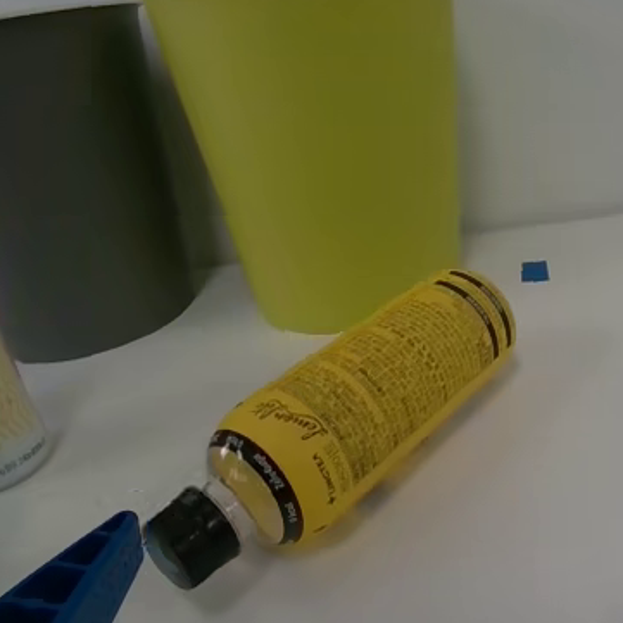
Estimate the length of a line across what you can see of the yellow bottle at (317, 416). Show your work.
Actual size ≈ 5.9 cm
Opposite edges: (282, 377), (376, 482)
Apparent size = √((376 - 282)² + (482 - 377)²) = 141 px
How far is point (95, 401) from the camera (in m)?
0.437
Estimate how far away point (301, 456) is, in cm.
25.6
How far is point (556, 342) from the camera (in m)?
0.406
